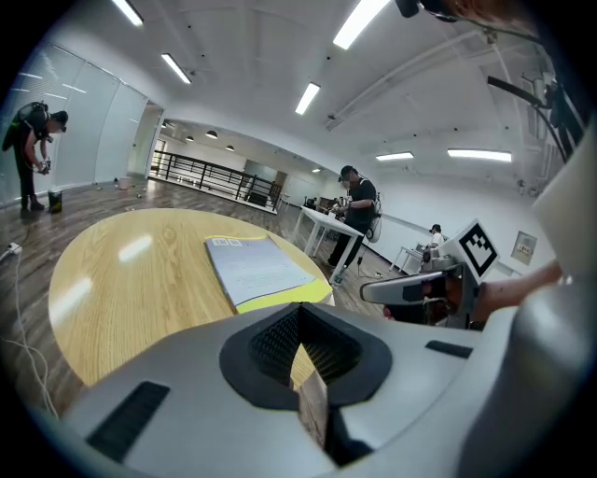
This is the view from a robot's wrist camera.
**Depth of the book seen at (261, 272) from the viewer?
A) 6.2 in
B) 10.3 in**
B

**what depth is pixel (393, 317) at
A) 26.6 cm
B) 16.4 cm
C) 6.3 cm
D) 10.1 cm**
B

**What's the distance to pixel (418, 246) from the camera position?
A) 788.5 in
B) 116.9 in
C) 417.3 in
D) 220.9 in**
B

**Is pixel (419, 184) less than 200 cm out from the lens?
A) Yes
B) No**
B

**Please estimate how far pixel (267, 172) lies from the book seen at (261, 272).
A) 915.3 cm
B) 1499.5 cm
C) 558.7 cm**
C

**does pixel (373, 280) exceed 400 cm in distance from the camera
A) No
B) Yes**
A

